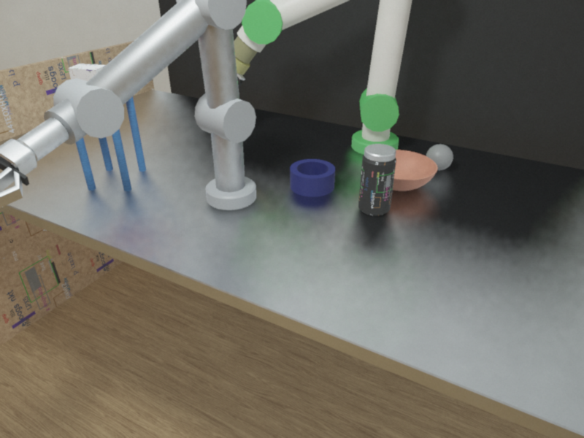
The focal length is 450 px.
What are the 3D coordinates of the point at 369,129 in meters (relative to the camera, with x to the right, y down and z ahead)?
(0.213, -0.247, 1.255)

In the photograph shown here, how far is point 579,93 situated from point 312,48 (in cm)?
81.0

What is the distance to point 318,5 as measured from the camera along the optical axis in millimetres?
1105

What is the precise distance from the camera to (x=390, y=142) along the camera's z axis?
4.126 ft

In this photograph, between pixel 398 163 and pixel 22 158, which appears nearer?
pixel 22 158

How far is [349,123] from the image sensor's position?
1602 mm

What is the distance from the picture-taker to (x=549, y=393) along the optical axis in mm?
604

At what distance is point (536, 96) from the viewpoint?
1278 millimetres

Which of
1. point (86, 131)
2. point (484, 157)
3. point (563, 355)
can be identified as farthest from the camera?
point (484, 157)

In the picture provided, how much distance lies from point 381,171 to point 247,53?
0.52m

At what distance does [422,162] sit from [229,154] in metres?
0.49

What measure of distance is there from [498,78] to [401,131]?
33.0 centimetres

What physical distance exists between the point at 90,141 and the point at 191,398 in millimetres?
822

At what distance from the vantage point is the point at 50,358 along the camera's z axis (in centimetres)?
148.5

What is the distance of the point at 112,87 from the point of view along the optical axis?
0.80 m

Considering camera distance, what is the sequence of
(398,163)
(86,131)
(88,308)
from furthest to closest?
(88,308)
(398,163)
(86,131)

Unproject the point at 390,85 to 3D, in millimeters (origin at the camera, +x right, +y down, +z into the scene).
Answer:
(258, -348, 1186)

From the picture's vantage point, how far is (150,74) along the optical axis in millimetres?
818

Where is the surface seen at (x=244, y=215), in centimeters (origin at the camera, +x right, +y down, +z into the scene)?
(-10.5, -0.7, 99.2)

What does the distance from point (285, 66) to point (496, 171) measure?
82.1 cm

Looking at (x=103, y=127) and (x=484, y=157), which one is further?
(x=484, y=157)

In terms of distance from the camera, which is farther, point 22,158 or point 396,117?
point 396,117

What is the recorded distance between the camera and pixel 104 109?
31.47 inches
